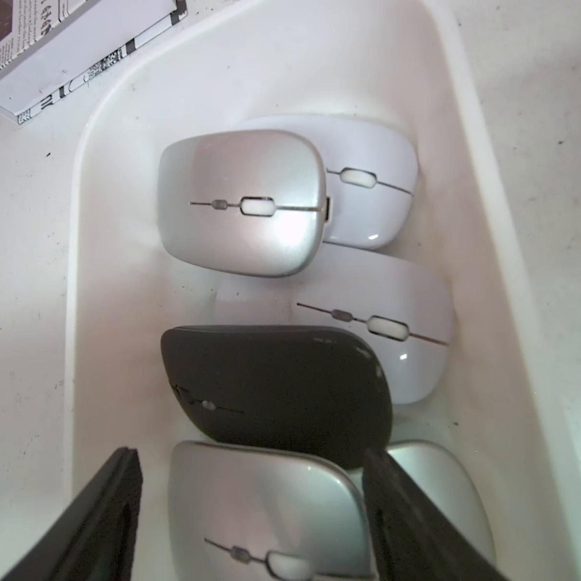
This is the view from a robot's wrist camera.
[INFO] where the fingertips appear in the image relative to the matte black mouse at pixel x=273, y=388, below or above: below
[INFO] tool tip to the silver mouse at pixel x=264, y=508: 3 cm
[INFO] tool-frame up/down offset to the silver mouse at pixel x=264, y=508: down: 3 cm
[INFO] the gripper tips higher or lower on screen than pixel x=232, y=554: higher
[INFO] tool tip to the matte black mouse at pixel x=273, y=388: 3 cm
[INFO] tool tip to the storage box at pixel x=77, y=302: 10 cm
